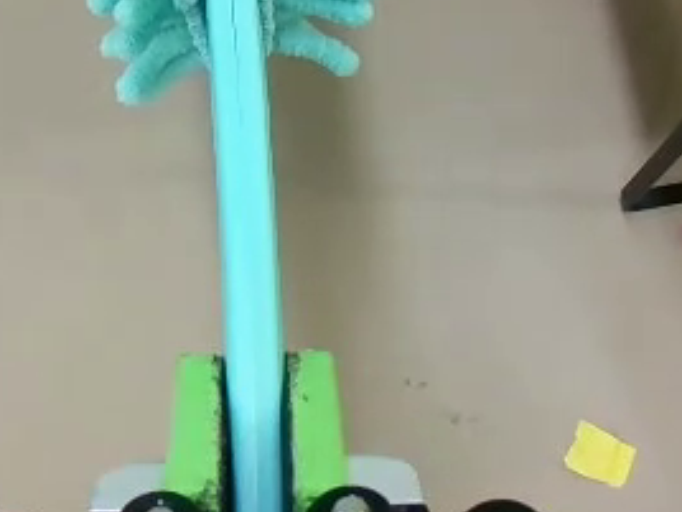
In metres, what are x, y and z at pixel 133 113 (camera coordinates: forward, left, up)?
(0.505, 0.117, 0.080)

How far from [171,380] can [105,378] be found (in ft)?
0.120

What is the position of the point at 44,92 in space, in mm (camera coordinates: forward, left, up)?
(511, 173, 94)

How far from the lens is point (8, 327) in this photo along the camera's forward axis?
488mm

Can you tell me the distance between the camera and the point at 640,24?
0.497 m

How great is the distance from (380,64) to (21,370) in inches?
10.27

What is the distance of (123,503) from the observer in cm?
11.5

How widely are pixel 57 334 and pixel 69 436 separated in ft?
0.186

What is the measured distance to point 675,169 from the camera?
1.571ft

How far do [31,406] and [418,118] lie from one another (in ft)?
0.863

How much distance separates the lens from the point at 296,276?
48.3 cm

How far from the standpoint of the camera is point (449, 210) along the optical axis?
485 mm

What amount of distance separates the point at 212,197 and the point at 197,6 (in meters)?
0.333

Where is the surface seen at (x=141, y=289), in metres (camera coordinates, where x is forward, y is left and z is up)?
(0.487, 0.107, -0.019)

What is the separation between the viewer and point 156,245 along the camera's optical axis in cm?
49.1

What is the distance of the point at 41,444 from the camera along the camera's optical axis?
1.559 feet

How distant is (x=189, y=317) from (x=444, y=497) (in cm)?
16.3

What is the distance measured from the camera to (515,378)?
0.467 m
